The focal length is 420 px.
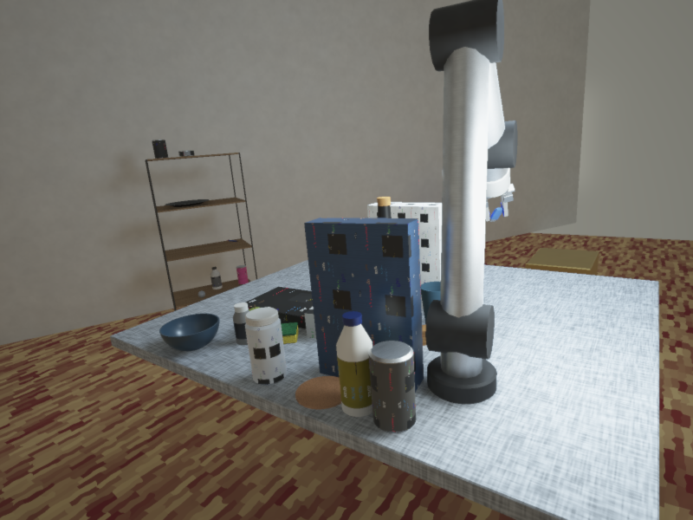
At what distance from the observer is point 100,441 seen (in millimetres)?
1756

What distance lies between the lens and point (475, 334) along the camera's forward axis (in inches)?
25.35

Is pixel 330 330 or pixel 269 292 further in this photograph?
pixel 269 292

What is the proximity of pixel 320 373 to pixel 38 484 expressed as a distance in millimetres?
1458

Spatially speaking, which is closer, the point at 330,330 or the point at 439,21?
the point at 439,21

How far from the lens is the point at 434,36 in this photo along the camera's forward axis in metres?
0.62

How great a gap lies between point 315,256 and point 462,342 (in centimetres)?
28.4

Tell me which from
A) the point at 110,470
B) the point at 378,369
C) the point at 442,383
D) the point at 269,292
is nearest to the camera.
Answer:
the point at 378,369

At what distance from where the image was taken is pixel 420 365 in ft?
2.40

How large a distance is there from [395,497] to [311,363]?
0.80 meters

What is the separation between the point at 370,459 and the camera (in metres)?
1.53

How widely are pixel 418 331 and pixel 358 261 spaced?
0.527 ft

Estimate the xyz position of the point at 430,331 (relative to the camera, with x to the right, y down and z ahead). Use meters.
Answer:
(0.136, 0.116, 0.676)

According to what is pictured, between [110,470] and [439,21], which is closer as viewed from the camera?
[439,21]

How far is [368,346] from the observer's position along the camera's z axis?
0.65m

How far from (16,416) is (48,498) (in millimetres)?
743

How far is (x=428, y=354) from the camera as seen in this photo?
83.9 centimetres

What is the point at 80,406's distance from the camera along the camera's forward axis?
80.07 inches

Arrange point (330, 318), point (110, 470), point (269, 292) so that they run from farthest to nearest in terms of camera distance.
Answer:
1. point (110, 470)
2. point (269, 292)
3. point (330, 318)

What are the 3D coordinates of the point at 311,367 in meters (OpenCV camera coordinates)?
(-0.070, 0.214, 0.825)

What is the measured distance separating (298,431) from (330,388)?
3.626 ft

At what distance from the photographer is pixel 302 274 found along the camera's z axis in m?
1.47

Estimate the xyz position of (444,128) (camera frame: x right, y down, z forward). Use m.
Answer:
(0.154, -0.205, 0.649)
